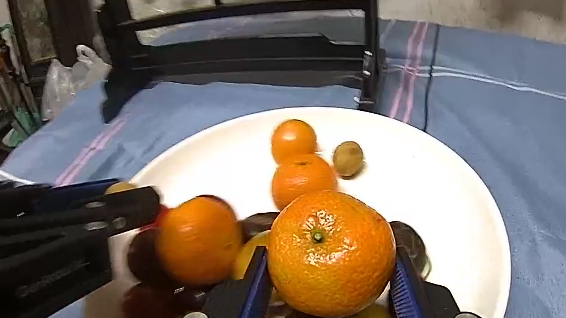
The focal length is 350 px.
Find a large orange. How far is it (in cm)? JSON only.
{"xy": [331, 248], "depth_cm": 9.9}
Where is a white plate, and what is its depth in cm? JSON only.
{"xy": [413, 179], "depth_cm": 23.8}
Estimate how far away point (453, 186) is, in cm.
21.6
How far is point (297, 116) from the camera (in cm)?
28.3
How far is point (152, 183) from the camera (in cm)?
23.8
